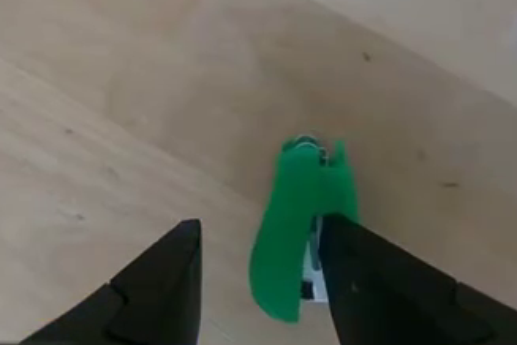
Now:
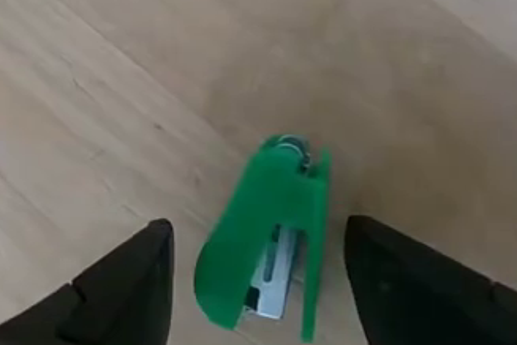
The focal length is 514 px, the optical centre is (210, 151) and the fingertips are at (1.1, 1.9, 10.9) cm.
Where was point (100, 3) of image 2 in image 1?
[0, 34]
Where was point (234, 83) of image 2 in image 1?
[125, 81]
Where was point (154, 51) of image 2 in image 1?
[53, 67]
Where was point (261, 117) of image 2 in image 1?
[154, 107]
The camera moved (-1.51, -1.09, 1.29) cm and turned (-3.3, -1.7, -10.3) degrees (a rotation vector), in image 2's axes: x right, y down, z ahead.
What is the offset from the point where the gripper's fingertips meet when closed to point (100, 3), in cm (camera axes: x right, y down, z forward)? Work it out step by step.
Same point in image 1: (0, 34)
Lens distortion: small
Without the rotation = (0, 34) rotated by (3.3, 1.7, 10.3) degrees = (41, -31)
Parallax in x = 41 - 100 = -59 px
Pixels from centre = 41 - 210 = -169 px
Depth = (focal length * move right - pixels from centre * move ahead) / parallax = (514 * (-1.51) - (-169) * 1.29) / (-59) = (-776.14 - (-218.01)) / (-59) = -558.13 / (-59) = 9.5 cm
Right of the camera = (x - centre x) * depth / focal length = (100 - 210) * 9.5 / 514 = -2.0 cm
Down from the camera = (y - centre y) * depth / focal length = (3 - 151) * 9.5 / 514 = -2.7 cm
From the fingertips = (right, down, depth) - fingertips = (-2.0, -2.7, 9.5) - (1.1, 1.9, 10.9) = (-3.1, -4.6, -1.4) cm
Between the fingers? no
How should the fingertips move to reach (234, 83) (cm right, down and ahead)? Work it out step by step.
Same point in image 1: (125, 81)
Lens distortion: small
Without the rotation = (125, 81) rotated by (3.3, 1.7, 10.3) degrees = (156, 38)
Parallax in x = 156 - 234 = -78 px
Pixels from centre = 156 - 210 = -54 px
Depth = (focal length * move right - pixels from centre * move ahead) / parallax = (514 * (-1.51) - (-54) * 1.29) / (-78) = (-776.14 - (-69.66)) / (-78) = -706.48 / (-78) = 9.1 cm
Right of the camera = (x - centre x) * depth / focal length = (234 - 210) * 9.1 / 514 = 0.4 cm
Down from the camera = (y - centre y) * depth / focal length = (83 - 151) * 9.1 / 514 = -1.2 cm
From the fingertips = (right, down, depth) - fingertips = (0.4, -1.2, 9.1) - (1.1, 1.9, 10.9) = (-0.7, -3.1, -1.8) cm
Between the fingers? no
